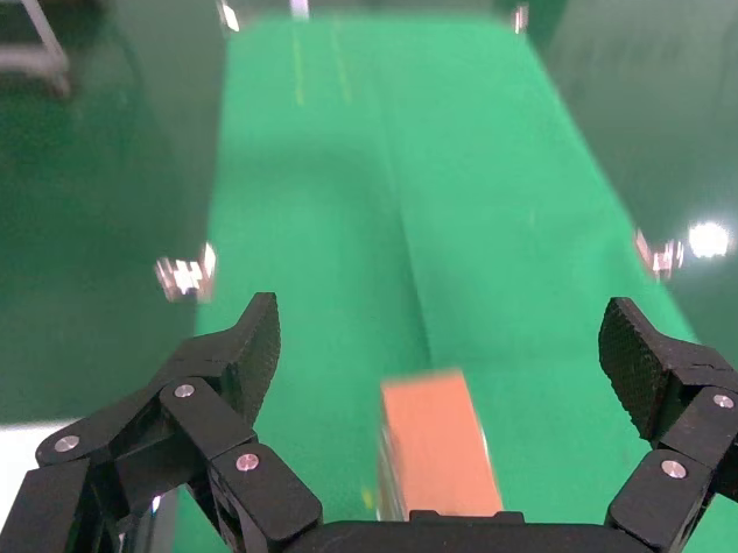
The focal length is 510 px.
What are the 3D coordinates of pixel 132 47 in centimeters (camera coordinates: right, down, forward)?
(-95.0, -92.8, 213.4)

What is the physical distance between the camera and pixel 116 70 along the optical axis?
2036 mm

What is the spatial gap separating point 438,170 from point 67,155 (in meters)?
1.46

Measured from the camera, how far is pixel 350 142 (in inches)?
32.79

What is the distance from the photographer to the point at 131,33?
219.9 cm

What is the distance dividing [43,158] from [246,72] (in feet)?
3.71

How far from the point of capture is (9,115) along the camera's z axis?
6.120 feet

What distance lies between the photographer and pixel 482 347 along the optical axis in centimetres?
60.3

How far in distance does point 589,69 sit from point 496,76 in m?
1.41

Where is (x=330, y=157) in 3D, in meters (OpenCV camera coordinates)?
(-0.059, -0.187, 0.813)

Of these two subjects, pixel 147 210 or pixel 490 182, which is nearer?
pixel 490 182

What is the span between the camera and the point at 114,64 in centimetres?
205.8

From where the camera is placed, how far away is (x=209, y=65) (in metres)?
2.07

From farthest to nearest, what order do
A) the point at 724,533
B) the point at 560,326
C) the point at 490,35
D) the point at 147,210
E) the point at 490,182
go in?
the point at 147,210 → the point at 490,35 → the point at 490,182 → the point at 560,326 → the point at 724,533

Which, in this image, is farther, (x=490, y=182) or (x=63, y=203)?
(x=63, y=203)

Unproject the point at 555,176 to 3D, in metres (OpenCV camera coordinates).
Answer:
(0.295, -0.158, 0.781)

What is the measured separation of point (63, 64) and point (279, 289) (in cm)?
171.0

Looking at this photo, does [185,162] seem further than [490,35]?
Yes

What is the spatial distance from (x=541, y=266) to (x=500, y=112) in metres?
0.34

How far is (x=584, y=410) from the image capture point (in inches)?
21.64

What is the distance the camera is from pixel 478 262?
2.234 ft

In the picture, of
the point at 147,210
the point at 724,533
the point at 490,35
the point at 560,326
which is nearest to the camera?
the point at 724,533

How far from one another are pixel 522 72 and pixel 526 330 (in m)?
0.58
